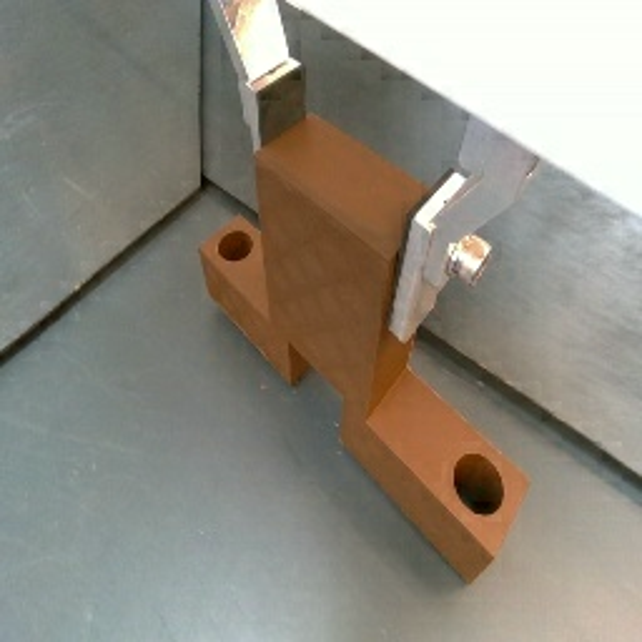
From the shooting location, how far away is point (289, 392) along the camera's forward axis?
21.4cm

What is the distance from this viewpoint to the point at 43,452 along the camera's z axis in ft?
0.650

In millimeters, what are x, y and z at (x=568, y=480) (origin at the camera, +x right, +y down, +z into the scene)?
(122, 56, 186)

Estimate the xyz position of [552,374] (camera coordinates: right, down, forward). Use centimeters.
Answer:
(11.9, 1.9, 19.4)

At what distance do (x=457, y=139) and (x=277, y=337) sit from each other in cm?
12.9

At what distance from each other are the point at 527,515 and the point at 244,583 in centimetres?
12.9

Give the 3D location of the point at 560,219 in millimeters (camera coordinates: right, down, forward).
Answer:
(123, -39, 193)

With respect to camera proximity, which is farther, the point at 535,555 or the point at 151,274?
the point at 151,274

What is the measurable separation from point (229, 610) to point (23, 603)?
87mm

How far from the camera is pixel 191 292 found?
25.3cm

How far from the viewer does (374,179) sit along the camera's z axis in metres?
0.141

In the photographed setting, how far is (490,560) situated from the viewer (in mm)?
153

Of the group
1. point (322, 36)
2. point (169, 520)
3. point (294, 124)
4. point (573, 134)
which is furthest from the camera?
point (322, 36)

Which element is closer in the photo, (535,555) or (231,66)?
(535,555)

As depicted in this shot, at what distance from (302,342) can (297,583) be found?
80mm

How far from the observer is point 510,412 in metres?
0.205

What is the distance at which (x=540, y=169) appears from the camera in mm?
198

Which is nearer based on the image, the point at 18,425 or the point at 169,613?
the point at 169,613

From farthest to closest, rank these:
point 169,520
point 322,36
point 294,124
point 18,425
point 322,36 > point 18,425 > point 169,520 > point 294,124

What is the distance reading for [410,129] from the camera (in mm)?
228

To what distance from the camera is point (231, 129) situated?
29.1cm

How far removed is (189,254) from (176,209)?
0.137 feet

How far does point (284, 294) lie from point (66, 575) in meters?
0.132
